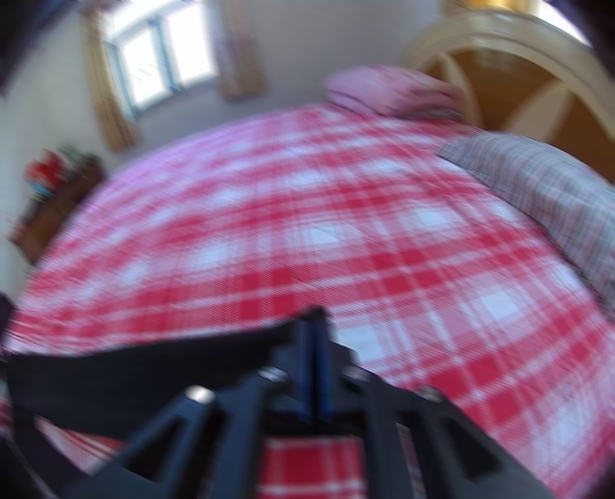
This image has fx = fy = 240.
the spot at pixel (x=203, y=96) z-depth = 151.5 centimetres
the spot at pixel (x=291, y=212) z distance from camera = 37.1 centimetres
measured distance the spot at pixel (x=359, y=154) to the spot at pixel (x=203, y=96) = 190.0 centimetres
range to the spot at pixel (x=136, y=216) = 49.5 centimetres
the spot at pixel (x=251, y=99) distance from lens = 159.6 centimetres
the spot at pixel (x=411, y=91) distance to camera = 61.6 centimetres
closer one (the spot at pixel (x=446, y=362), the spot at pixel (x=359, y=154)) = The spot at pixel (x=446, y=362)
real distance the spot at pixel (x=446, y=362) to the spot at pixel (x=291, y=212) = 30.2 centimetres
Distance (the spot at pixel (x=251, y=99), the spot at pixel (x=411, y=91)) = 151.7 centimetres
